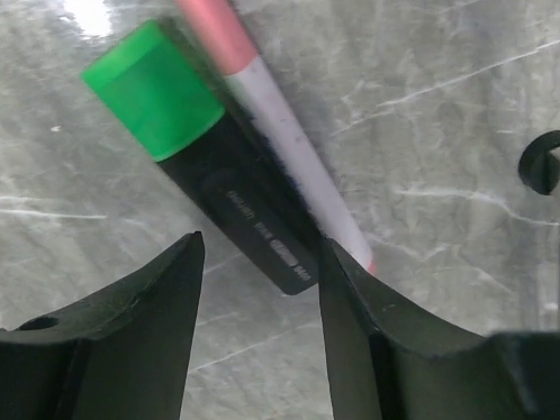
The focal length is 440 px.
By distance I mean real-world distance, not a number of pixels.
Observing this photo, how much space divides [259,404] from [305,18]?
0.577 feet

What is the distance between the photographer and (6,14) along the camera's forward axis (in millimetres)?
118

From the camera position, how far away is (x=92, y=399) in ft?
0.211

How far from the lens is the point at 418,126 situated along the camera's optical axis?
0.489 ft

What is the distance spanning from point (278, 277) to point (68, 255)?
77 millimetres

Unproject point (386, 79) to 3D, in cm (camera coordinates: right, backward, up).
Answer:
(3.4, -13.9, 4.2)

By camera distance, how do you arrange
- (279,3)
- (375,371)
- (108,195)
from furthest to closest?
(108,195) > (279,3) > (375,371)

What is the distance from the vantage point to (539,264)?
0.618 ft

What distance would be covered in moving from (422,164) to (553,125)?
0.159ft

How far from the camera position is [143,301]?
0.090m

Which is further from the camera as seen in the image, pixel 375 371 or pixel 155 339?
pixel 155 339

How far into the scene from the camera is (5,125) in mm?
134

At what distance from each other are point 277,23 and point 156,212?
2.98 inches

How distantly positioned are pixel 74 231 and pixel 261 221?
2.66 inches

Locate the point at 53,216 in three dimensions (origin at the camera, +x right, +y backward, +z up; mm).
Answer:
(-78, -152, -2)

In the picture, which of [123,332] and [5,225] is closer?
[123,332]

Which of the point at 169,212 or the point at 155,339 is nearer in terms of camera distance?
the point at 155,339

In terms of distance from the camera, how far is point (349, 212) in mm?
164

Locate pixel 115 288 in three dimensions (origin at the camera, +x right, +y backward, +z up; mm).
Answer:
(-36, -97, -17)

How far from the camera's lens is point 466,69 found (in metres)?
0.140

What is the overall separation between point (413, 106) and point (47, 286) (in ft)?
0.487

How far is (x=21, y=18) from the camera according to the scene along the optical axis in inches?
4.68

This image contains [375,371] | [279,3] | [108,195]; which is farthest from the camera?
[108,195]
